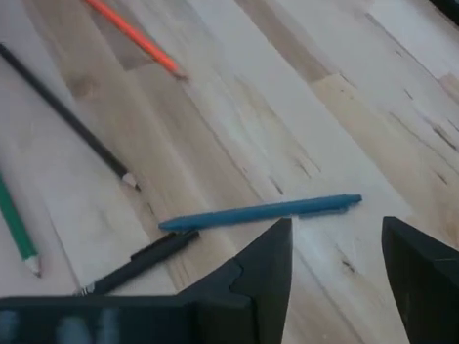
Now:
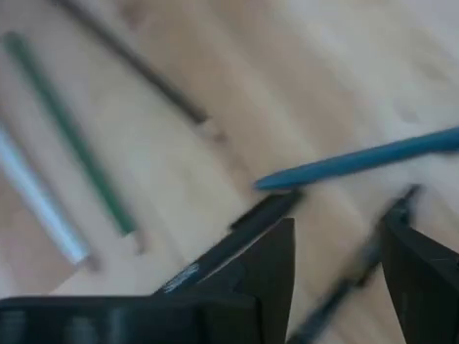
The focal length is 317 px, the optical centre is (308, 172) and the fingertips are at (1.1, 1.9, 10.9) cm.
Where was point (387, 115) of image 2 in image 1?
[266, 187]
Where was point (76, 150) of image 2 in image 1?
out of view
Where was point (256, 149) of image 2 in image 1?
[165, 199]
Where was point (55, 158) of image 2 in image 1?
out of view
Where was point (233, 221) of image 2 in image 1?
[134, 253]
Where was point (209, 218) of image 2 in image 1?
[112, 249]
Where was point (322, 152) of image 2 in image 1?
[217, 206]
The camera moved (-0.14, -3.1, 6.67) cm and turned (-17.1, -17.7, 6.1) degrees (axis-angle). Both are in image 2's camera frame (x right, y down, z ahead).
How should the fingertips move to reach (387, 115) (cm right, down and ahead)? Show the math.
Same point in image 1: (266, 187)
Lens distortion: small
With the camera's turn undone = (266, 187) rotated by (17.1, 17.7, -6.1) degrees = (362, 89)
Shift in y = 89 - 115 = -26 px
Pixels from centre = 89 - 172 = -83 px
Depth = (focal length * move down - pixels from centre * move ahead) / shift = (317 * (-3.1) - (-83) * 6.67) / (-26) = (-982.7 - (-553.61)) / (-26) = -429.09 / (-26) = 16.5 cm
Right of the camera = (x - centre x) * depth / focal length = (387 - 308) * 16.5 / 317 = 4.1 cm
Down from the camera = (y - centre y) * depth / focal length = (115 - 172) * 16.5 / 317 = -3.0 cm
Offset = (right, down, depth) - fingertips = (4.1, -3.0, 16.5) - (1.1, 1.9, 10.9) = (3.0, -4.9, 5.6) cm
Is that point where the fingertips would close? no
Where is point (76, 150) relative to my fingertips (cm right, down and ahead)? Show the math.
Same point in image 1: out of view, so can't triangulate
Estimated depth ≈ 18.3 cm
Right of the camera = (x - centre x) * depth / focal length = (76 - 308) * 18.3 / 317 = -13.4 cm
Down from the camera = (y - centre y) * depth / focal length = (150 - 172) * 18.3 / 317 = -1.3 cm
Offset = (right, down, depth) - fingertips = (-13.4, -1.3, 18.3) - (1.1, 1.9, 10.9) = (-14.5, -3.2, 7.4) cm
Is that point where the fingertips would close? no
